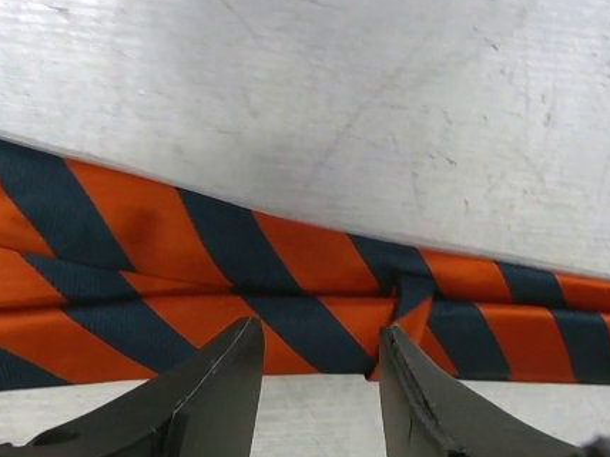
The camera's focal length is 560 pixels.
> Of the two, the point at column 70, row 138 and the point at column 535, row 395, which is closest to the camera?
The point at column 70, row 138
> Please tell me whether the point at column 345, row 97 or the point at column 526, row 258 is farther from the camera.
The point at column 526, row 258
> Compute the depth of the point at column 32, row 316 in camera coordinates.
18.1 cm
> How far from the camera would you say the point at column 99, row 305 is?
18.5 cm
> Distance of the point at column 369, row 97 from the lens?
18.4 cm
